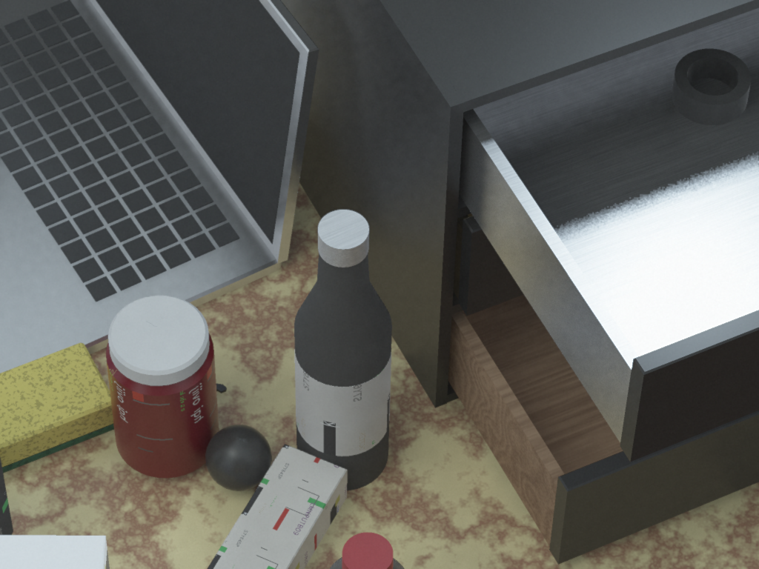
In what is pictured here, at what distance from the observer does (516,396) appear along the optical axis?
68.37 inches

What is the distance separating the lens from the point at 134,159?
1.858 m

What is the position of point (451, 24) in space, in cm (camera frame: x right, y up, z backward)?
(4.3, 15.3, -155.0)

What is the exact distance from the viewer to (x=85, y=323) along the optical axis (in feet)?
5.803

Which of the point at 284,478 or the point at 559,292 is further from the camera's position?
the point at 284,478

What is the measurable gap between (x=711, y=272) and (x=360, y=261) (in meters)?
0.208

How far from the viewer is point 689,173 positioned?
1604mm

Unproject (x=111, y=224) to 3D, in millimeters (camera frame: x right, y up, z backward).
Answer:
(-186, 42, -1822)

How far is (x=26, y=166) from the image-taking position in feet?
6.082

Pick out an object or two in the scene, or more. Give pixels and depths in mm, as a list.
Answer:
- laptop (142, 158): 1859 mm
- jar (162, 386): 1627 mm

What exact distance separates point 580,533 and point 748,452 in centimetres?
12.0

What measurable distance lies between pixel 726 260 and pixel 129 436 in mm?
399

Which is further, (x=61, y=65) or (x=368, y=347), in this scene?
(x=61, y=65)

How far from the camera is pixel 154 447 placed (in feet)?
5.487

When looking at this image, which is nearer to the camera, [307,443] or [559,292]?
[559,292]

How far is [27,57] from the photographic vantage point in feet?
6.294

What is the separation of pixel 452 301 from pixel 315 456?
133 millimetres

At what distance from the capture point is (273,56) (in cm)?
170.4
